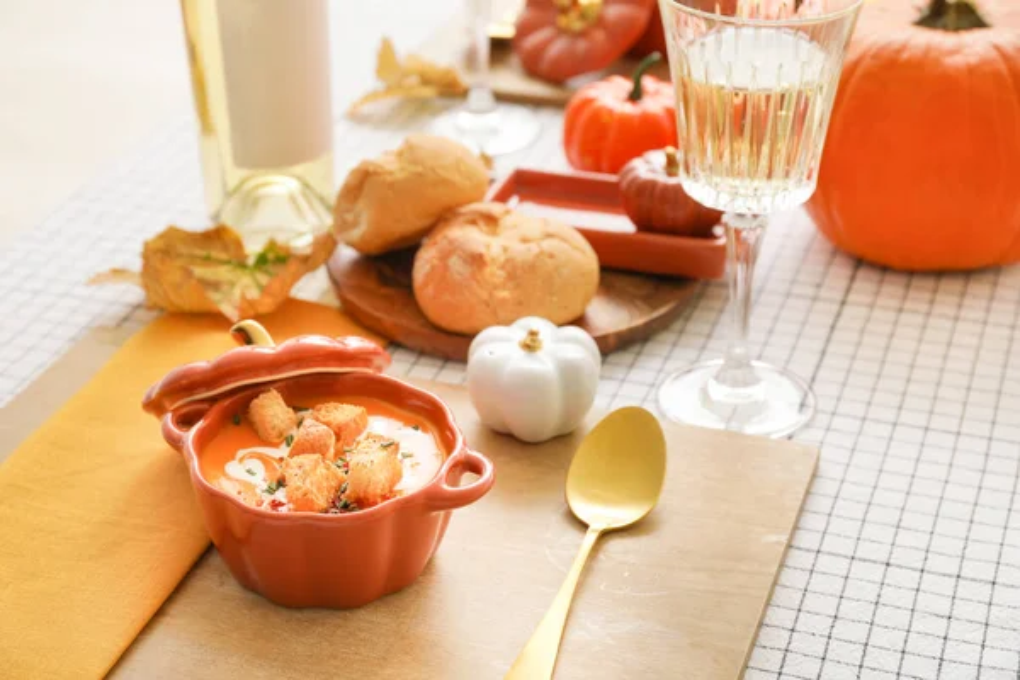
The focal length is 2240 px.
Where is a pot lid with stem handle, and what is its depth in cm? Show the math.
Pixel: (260, 366)
Opposite edges: (147, 391), (381, 347)
Apparent size = sqrt((381 - 147)**2 + (391 - 347)**2) = 238 px
Actual size ~ 10.5 cm
Depth = focal length * actual size / apparent size = 2240 * 10.5 / 238 = 98.8 cm
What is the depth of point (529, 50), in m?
1.451
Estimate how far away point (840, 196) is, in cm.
120.5
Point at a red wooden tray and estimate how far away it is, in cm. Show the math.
Pixel: (609, 223)
Opposite edges: (507, 177), (721, 274)
Apparent size = sqrt((721 - 507)**2 + (274 - 177)**2) = 235 px
Actual size ~ 12.9 cm
Depth = focal length * actual size / apparent size = 2240 * 12.9 / 235 = 123.0 cm
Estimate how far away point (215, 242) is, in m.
1.192
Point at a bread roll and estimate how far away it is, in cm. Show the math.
Pixel: (502, 269)
Opposite edges: (413, 271), (597, 269)
Apparent size = sqrt((597 - 413)**2 + (271 - 269)**2) = 184 px
Actual size ~ 9.3 cm
Depth = focal length * actual size / apparent size = 2240 * 9.3 / 184 = 113.2 cm
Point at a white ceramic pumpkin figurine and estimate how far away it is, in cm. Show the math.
Pixel: (532, 378)
Opposite edges: (468, 381), (597, 374)
Apparent size = sqrt((597 - 468)**2 + (381 - 374)**2) = 129 px
Actual size ~ 6.0 cm
Depth = focal length * actual size / apparent size = 2240 * 6.0 / 129 = 104.2 cm
